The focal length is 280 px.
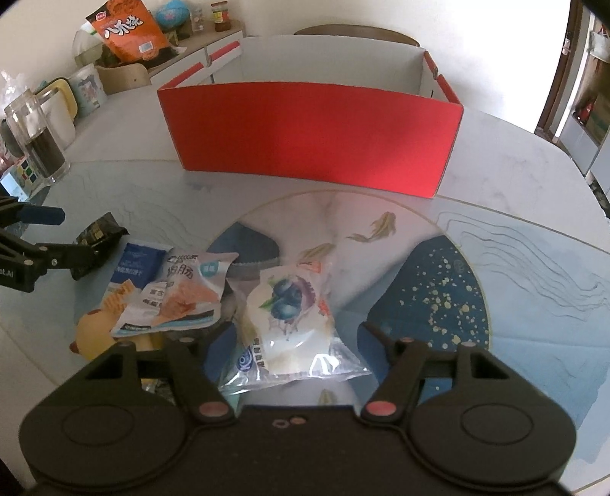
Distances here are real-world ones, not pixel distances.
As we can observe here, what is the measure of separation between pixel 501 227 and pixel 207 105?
31.5cm

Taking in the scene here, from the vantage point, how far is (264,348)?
0.137 meters

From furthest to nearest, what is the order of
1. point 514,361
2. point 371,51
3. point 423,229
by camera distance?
point 371,51 → point 423,229 → point 514,361

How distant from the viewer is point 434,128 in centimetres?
19.5

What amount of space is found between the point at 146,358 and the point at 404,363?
0.080 metres

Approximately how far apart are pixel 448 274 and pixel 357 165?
0.419 ft

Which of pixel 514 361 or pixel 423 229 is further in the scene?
pixel 423 229

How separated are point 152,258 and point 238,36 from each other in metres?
1.088

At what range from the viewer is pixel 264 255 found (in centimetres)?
23.3

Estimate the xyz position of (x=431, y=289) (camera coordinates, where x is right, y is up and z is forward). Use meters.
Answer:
(0.106, -0.022, 0.208)

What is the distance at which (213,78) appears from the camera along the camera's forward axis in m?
0.298

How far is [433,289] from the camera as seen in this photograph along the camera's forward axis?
0.681 feet

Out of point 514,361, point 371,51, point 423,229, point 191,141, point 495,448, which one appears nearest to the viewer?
point 495,448

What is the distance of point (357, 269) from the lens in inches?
8.73

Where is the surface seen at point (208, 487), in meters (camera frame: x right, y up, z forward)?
(-0.015, -0.038, 0.034)

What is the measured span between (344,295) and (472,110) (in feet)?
1.469

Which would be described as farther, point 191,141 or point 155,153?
point 155,153

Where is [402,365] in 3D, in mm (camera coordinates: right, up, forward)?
(30, -30, 75)

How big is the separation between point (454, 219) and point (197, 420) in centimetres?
27.4

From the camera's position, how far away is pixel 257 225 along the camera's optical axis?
0.828 feet

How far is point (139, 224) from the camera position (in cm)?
26.4

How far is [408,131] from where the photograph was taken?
205mm

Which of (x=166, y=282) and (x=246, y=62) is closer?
(x=166, y=282)
